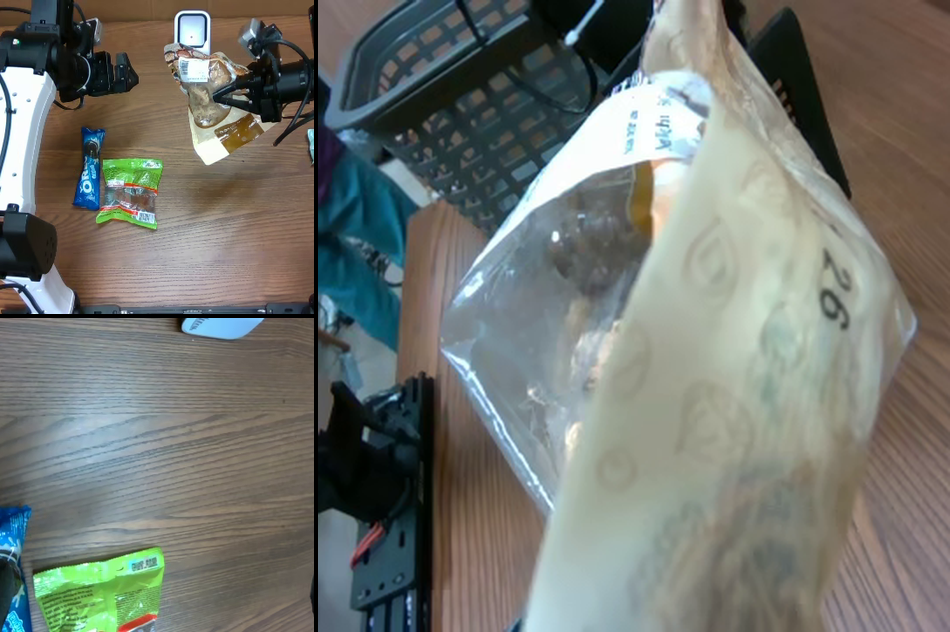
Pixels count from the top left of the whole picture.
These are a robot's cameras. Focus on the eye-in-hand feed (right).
The difference in camera distance, the surface at (417, 63) minus the bag at pixel (729, 351), is 60cm.
The straight-line distance between the surface at (893, 88) and the bag at pixel (729, 351) is 70cm.
From where the picture was taken, the surface at (459, 534) is about 53cm away.
Looking through the camera, the surface at (740, 220) is about 8cm away.
